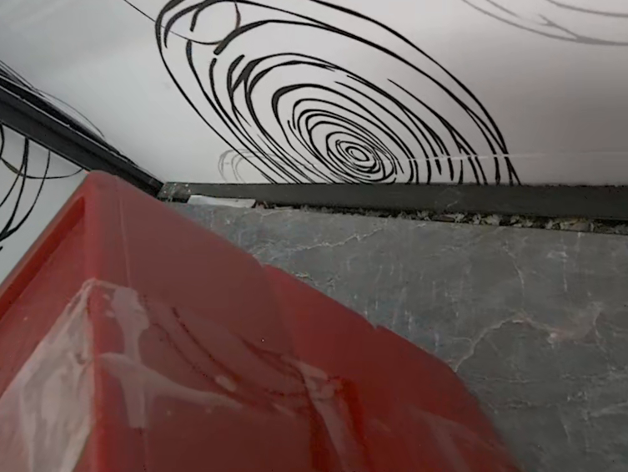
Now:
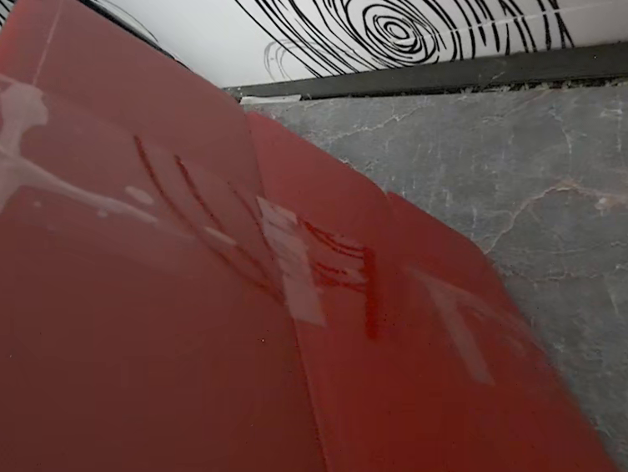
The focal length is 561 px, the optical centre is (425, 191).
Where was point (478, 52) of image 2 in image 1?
[433, 178]
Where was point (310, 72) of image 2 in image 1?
[265, 178]
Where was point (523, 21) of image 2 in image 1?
[476, 159]
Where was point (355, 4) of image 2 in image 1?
[319, 129]
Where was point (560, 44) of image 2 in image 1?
[508, 181]
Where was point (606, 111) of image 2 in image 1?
[552, 253]
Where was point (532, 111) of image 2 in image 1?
[487, 245]
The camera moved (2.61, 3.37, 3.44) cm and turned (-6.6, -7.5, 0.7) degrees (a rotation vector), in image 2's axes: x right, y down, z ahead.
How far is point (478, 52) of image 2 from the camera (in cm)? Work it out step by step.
Match in image 1: (433, 178)
Lens distortion: small, but non-square pixels can throw off triangulation
Depth ≈ 41.3 cm
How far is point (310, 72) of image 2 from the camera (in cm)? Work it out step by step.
Match in image 1: (265, 178)
Lens distortion: small, but non-square pixels can throw off triangulation
Depth ≈ 58.0 cm
